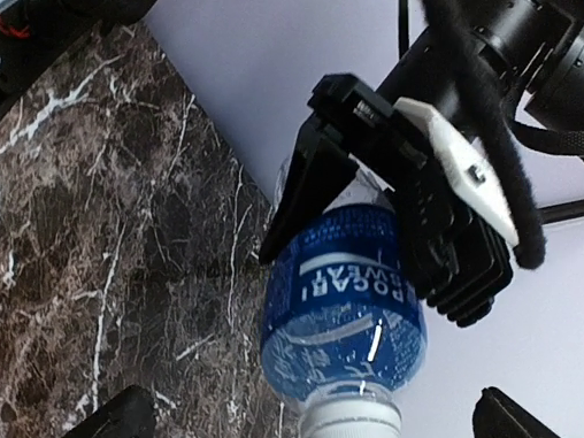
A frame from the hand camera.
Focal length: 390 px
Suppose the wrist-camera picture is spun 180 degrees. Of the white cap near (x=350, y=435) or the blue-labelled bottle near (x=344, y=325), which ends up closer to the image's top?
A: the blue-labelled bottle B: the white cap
B
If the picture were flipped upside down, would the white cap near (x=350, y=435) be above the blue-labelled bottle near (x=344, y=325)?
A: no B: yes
B
